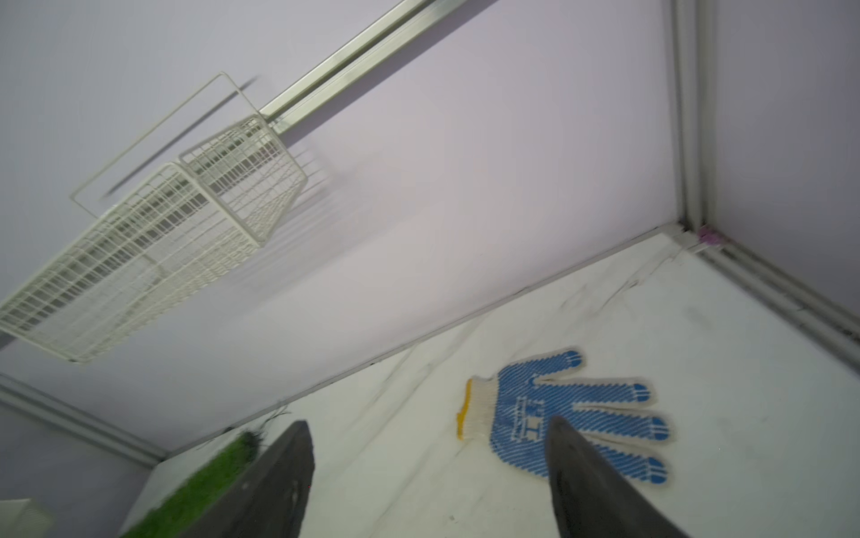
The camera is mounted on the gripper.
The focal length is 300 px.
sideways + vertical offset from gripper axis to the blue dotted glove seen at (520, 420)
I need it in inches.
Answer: Shift 4.4 inches right and 9.1 inches down.
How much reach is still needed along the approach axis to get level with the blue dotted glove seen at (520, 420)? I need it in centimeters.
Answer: About 18.2 centimeters, forward only.
